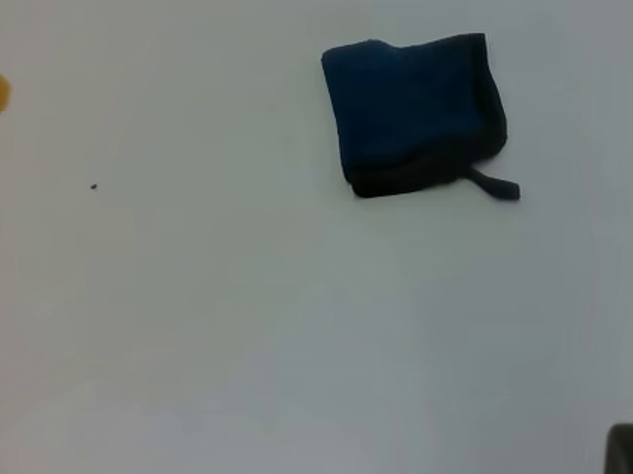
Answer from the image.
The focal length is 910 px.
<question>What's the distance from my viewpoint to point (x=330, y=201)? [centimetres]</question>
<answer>about 56.7 centimetres</answer>
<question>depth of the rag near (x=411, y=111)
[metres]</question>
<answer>about 0.583 metres</answer>
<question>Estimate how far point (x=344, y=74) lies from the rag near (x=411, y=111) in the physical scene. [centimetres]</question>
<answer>about 5.6 centimetres</answer>
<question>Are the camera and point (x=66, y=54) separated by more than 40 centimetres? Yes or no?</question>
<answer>yes</answer>
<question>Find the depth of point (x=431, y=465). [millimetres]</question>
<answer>about 474 millimetres</answer>
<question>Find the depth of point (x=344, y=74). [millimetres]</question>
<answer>about 606 millimetres</answer>
